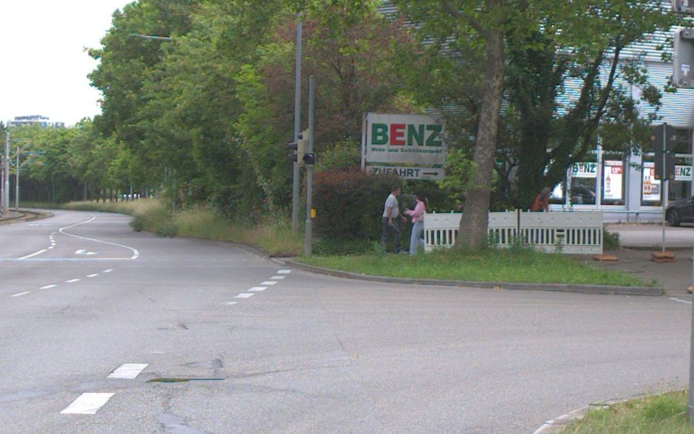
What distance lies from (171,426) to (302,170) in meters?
44.1

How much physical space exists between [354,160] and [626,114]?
23.0 ft

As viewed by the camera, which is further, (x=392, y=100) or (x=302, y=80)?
(x=302, y=80)

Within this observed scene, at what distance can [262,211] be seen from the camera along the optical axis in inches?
2874

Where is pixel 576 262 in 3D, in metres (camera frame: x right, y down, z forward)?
(4.63, 0.90, 43.04)

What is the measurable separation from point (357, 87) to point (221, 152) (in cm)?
1593

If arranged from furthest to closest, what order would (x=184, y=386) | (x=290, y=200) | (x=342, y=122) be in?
1. (x=290, y=200)
2. (x=342, y=122)
3. (x=184, y=386)

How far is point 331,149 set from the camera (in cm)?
5042

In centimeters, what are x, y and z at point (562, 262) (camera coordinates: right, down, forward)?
(437, 91, 4314)

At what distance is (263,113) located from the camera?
2337 inches

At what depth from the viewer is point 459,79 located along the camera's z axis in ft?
163

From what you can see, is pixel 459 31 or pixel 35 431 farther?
pixel 459 31

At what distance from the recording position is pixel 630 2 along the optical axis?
42472mm

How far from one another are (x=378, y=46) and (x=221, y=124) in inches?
852

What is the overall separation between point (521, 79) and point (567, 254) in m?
3.94

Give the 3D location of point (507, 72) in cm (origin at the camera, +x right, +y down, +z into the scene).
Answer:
(344, -307, 4580)

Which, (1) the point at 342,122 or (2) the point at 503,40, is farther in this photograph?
(1) the point at 342,122

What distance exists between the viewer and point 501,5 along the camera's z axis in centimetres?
5022

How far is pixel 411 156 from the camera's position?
5427 cm

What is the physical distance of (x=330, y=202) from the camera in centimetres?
5258

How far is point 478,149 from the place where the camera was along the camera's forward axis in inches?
2042

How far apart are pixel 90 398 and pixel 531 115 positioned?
124 ft

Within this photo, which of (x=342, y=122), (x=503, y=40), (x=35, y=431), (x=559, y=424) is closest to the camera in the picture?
(x=35, y=431)
